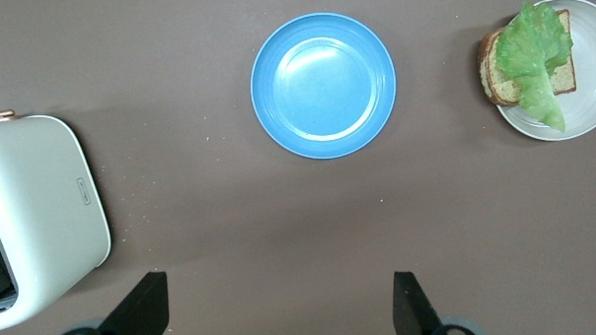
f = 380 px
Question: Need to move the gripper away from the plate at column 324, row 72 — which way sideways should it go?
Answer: left

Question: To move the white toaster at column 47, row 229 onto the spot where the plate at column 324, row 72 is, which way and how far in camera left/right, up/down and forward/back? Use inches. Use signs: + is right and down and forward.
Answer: +12.5, -7.6, +4.2

